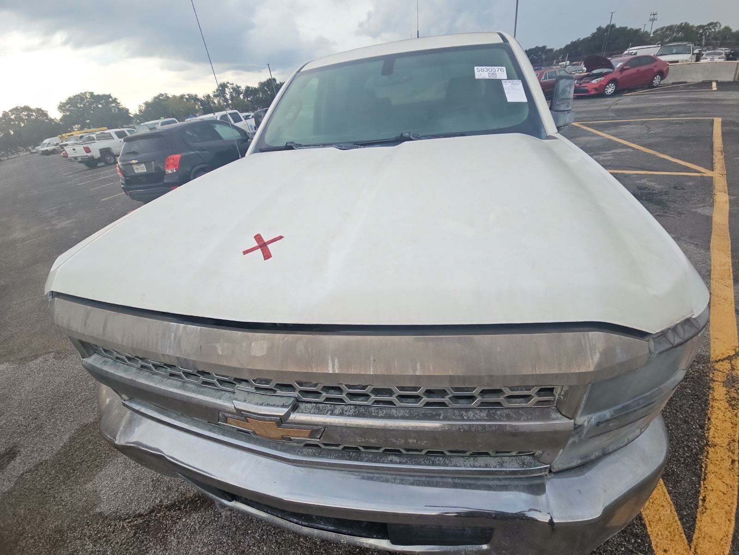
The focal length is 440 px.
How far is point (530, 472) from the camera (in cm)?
124.1
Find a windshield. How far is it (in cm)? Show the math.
Position in the image: (406, 98)
Edge pixels: (255, 115), (525, 87)
Size in pixels = sqrt((525 - 255)^2 + (115 - 87)^2) = 271 px
Real size ≈ 153.3 cm
Depth = focal length * real size / size in pixels = 440 * 153.3 / 271 = 248.9 cm
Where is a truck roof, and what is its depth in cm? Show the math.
Position in the image: (407, 47)
Edge pixels: (301, 68), (499, 34)
Size in pixels = sqrt((499 - 301)^2 + (68 - 34)^2) = 201 px
Real size ≈ 125.6 cm
Depth = focal length * real size / size in pixels = 440 * 125.6 / 201 = 274.9 cm
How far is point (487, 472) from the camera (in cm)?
125.3
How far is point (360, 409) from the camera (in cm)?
125.4
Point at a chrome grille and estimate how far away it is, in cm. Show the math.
Position in the image: (349, 393)
Edge pixels: (90, 345), (552, 404)
Size in pixels = sqrt((552 - 90)^2 + (404 - 345)^2) = 466 px
Real size ≈ 129.3 cm
Depth = focal length * real size / size in pixels = 440 * 129.3 / 466 = 122.1 cm
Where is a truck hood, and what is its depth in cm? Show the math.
Position in the image: (397, 241)
Edge pixels: (55, 263), (672, 241)
Size in pixels = sqrt((672 - 55)^2 + (263 - 241)^2) = 617 px
Real size ≈ 193.9 cm
Depth = focal length * real size / size in pixels = 440 * 193.9 / 617 = 138.3 cm
